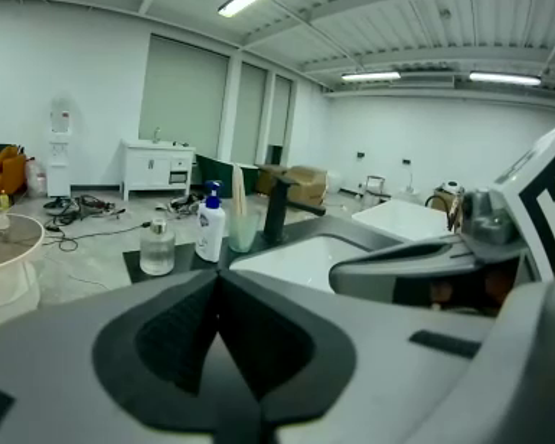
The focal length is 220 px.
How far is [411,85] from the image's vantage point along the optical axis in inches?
143.30

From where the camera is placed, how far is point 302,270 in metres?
0.629

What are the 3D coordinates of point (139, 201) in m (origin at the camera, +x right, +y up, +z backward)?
(-1.676, 0.194, -2.314)

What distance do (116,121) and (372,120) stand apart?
5.085 metres

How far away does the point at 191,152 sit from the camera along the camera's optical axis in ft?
8.703

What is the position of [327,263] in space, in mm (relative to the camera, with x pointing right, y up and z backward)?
(151, -124, -687)

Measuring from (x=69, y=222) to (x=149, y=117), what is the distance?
6.021ft

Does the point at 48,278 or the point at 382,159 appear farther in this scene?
the point at 382,159

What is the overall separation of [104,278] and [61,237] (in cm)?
67.2

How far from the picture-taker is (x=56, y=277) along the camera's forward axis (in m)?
0.910

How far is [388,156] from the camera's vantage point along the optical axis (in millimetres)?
4629

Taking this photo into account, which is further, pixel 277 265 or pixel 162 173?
pixel 162 173

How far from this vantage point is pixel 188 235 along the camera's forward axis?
6.293 feet

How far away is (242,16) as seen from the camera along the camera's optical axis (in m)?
2.103

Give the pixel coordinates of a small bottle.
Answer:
(3, 212)

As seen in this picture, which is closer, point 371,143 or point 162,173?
point 162,173

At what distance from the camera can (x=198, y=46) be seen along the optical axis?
247.1cm

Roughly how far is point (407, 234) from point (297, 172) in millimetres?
2382
